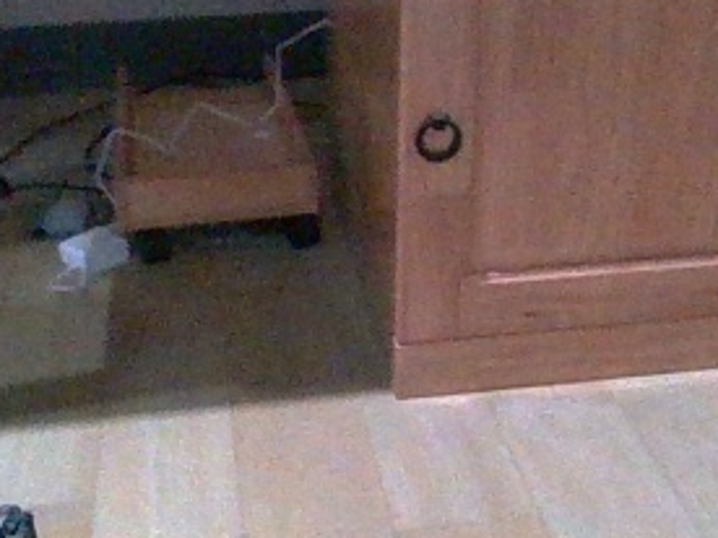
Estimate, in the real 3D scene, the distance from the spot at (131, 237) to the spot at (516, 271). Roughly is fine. 57 centimetres.
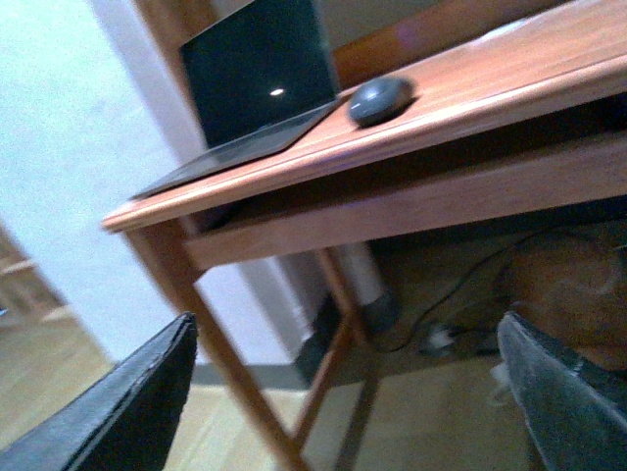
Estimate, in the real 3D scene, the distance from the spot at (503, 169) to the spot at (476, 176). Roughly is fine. 2 centimetres.
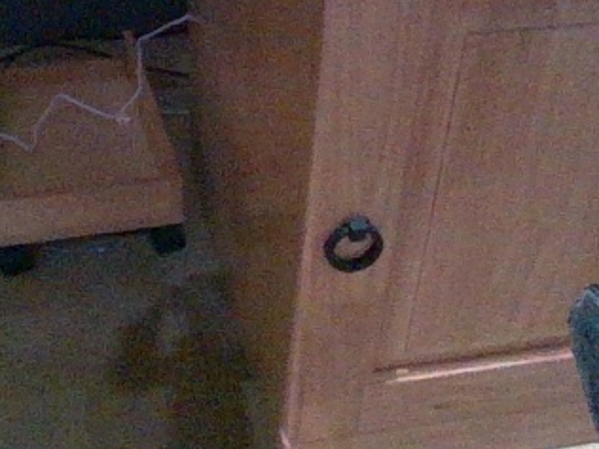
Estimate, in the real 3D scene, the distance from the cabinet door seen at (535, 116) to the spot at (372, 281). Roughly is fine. 16 centimetres.
